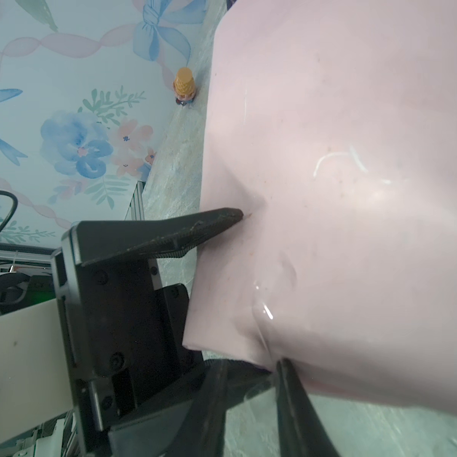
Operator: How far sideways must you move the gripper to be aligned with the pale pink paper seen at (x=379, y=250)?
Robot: Should be 3.3 cm right.
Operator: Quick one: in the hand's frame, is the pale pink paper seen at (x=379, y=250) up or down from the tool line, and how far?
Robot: You need 5.4 cm up.
